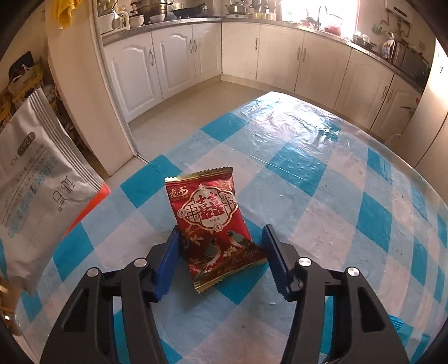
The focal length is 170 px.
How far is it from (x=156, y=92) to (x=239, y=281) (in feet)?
4.65

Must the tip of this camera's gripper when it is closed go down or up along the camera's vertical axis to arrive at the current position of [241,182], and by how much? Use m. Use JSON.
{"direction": "up", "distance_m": 0.039}

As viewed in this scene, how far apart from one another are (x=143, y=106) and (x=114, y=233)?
1.30 metres

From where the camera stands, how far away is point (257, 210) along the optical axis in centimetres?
13.8

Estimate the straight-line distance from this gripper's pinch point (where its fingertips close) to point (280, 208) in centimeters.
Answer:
4.9

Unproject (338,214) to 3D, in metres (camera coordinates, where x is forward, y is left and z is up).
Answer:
(0.133, -0.105, -0.027)

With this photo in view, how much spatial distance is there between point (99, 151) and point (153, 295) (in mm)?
1002

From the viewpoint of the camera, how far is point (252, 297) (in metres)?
0.10

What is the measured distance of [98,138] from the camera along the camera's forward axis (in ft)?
2.35

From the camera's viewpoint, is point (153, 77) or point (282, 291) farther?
point (153, 77)

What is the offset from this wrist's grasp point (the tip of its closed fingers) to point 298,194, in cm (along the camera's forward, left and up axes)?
(1.7, -6.6, 2.8)

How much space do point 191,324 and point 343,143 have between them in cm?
26.8

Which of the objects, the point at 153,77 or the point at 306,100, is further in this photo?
the point at 306,100

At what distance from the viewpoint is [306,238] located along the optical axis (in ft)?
0.40

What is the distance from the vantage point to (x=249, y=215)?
0.441 ft

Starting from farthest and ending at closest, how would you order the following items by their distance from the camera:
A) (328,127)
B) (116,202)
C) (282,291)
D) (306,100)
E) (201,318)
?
(306,100) → (328,127) → (116,202) → (201,318) → (282,291)

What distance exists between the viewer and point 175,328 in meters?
0.08

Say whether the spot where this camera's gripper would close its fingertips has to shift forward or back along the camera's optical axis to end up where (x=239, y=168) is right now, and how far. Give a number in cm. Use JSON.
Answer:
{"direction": "forward", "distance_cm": 3.5}

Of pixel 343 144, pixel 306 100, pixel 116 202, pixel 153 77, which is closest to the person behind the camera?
pixel 116 202

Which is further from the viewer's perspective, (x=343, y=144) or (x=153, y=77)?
(x=153, y=77)

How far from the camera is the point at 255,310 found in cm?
9.2

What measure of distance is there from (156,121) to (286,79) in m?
1.19

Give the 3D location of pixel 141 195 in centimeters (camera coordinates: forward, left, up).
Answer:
(14.4, 7.6, -0.9)

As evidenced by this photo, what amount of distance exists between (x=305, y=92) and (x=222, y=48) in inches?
37.07

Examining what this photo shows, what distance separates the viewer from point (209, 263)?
99 millimetres

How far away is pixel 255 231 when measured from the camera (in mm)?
126

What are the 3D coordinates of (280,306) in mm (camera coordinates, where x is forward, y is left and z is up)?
(92, -38, -82)
